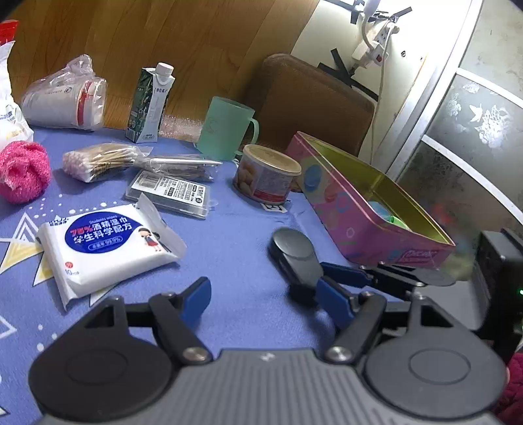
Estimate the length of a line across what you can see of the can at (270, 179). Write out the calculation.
Real size ≈ 7.5 cm
Edge pixels: (238, 167), (290, 187)
Size in pixels = √((290 − 238)² + (187 − 167)²) = 56 px
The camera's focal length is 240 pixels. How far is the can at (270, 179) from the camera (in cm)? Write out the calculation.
Distance from the camera = focal length × real size ÷ size in pixels = 240 × 7.5 ÷ 56 = 32.1 cm
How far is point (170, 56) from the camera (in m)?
0.343
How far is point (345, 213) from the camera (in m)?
0.305
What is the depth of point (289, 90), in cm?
44.7
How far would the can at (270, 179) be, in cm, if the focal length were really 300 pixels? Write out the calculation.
Distance from the camera = focal length × real size ÷ size in pixels = 300 × 7.5 ÷ 56 = 40.2 cm
